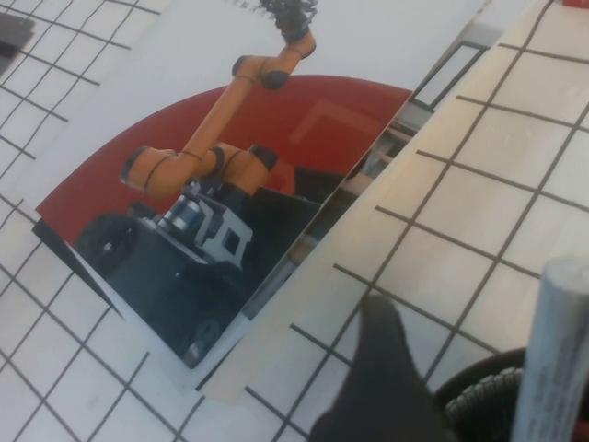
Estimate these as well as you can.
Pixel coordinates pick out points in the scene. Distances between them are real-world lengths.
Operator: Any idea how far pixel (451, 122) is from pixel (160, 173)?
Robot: 6.7 inches
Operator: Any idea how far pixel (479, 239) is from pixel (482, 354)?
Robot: 2.3 inches
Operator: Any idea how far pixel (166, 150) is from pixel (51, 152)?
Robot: 4.2 inches
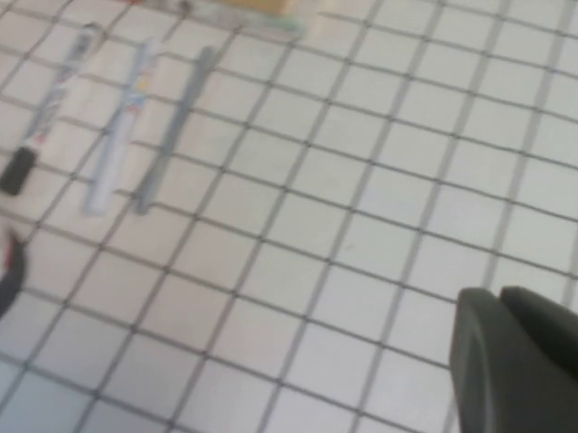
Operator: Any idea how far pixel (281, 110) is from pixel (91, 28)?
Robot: 7.0 inches
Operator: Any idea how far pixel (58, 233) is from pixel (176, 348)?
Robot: 4.5 inches
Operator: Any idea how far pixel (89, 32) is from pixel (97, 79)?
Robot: 2.1 inches
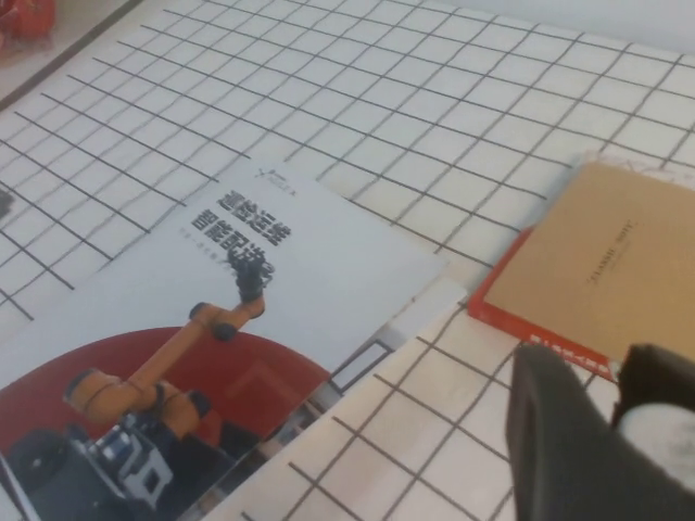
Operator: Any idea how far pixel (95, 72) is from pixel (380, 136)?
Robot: 16.2 inches
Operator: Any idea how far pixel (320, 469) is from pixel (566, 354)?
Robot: 6.6 inches
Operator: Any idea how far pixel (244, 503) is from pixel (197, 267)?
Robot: 6.8 inches
